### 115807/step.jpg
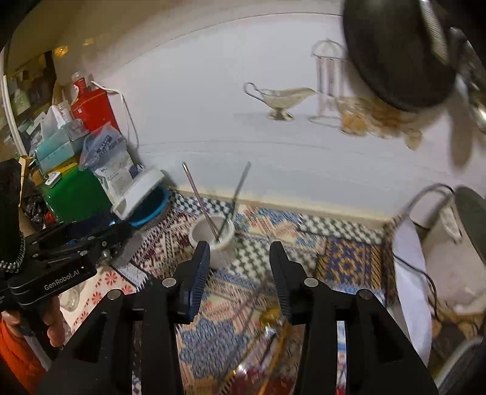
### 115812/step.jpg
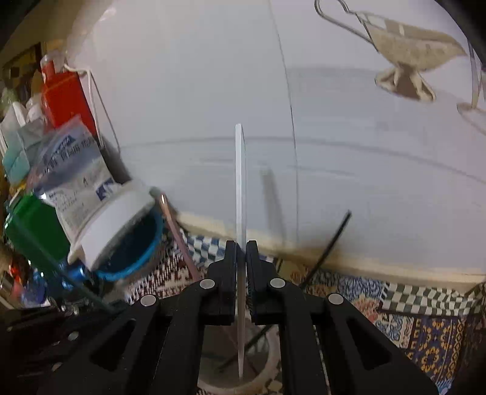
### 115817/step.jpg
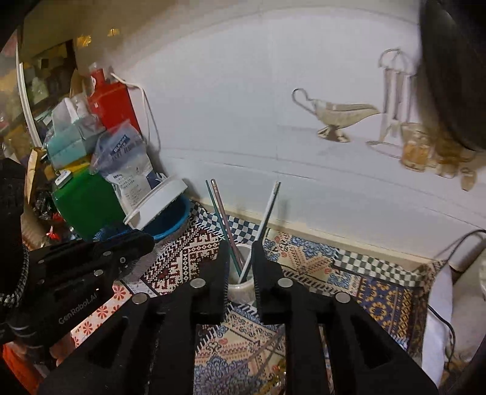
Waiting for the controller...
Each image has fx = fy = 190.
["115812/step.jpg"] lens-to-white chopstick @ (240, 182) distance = 5.1 in
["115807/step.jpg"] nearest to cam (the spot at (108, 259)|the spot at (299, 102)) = the spot at (299, 102)
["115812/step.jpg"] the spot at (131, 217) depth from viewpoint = 9.4 in
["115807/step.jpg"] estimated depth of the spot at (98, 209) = 17.9 in
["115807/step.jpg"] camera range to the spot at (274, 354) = 9.5 in
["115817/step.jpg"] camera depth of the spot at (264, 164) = 14.0 in
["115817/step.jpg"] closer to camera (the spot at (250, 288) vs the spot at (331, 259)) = the spot at (250, 288)
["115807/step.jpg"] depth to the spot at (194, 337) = 11.1 in
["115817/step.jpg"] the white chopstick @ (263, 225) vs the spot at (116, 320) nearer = the spot at (116, 320)
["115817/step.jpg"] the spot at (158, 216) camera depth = 19.5 in
